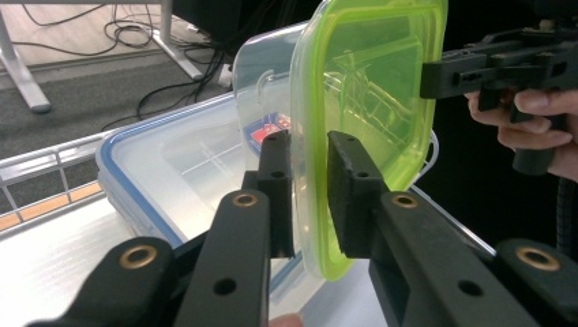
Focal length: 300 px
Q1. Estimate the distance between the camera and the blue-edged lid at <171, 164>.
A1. Approximately 16.1 cm.

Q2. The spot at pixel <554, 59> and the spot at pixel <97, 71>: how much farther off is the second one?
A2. Approximately 137.4 cm.

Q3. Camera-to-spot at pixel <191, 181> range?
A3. Approximately 15.7 cm.

